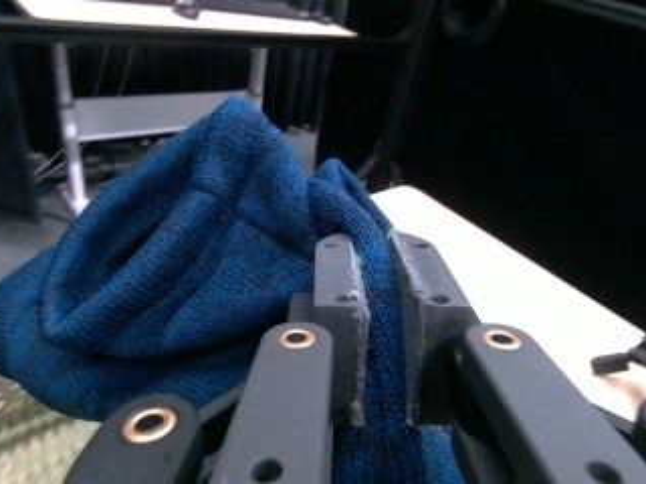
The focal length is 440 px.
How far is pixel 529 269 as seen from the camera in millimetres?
686

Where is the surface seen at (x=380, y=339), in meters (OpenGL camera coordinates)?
(0.012, -0.021, -0.093)

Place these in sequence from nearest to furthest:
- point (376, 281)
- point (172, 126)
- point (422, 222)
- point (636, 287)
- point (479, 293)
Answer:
1. point (376, 281)
2. point (479, 293)
3. point (422, 222)
4. point (636, 287)
5. point (172, 126)

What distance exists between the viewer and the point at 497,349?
0.069m

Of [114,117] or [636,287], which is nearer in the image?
[636,287]

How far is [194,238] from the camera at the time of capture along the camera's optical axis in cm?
11.6

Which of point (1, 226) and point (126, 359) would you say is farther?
point (1, 226)

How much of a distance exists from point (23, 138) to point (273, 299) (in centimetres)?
148.5

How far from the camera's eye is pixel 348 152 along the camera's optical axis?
1.832 metres

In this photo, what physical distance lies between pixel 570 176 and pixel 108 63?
1.754m

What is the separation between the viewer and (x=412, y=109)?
1.722m

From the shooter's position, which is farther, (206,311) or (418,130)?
(418,130)

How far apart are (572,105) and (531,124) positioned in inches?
5.17

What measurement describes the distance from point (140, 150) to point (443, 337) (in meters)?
2.232

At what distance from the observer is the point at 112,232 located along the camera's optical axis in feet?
0.438

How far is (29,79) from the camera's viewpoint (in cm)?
163.6

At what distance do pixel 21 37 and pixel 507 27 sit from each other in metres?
1.325

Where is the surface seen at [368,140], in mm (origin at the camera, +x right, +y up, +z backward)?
(189, 422, -1813)

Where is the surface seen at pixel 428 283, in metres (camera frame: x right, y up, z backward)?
(0.021, -0.008, -0.088)

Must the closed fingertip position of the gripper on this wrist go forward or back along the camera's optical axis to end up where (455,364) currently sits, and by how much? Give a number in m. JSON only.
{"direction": "back", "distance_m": 0.035}

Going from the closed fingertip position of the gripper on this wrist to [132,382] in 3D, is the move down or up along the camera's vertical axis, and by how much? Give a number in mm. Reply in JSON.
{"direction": "down", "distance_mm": 30}

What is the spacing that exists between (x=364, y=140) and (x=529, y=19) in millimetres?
724

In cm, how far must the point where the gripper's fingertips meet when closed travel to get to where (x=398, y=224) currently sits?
61.3

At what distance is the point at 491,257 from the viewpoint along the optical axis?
0.692 m

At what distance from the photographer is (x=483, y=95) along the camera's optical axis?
1.493m

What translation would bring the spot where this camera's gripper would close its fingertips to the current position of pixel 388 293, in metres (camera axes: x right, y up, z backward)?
(0.003, -0.004, 0.014)

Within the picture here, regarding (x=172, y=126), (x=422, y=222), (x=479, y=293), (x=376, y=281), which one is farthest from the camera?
(x=172, y=126)
